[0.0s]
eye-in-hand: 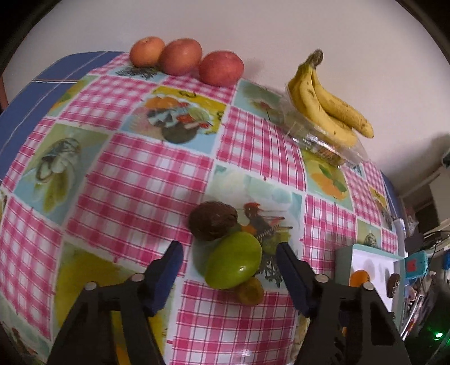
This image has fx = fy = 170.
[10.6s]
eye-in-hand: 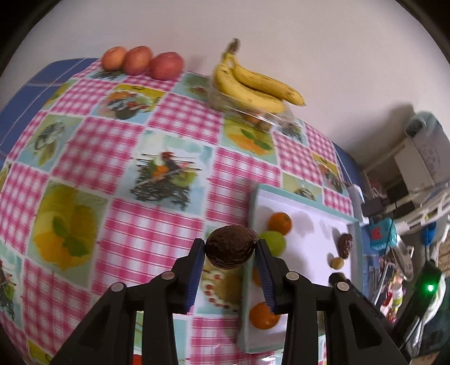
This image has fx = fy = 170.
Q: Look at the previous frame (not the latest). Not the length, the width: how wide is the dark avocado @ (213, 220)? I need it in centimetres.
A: Something like 4.4 cm.
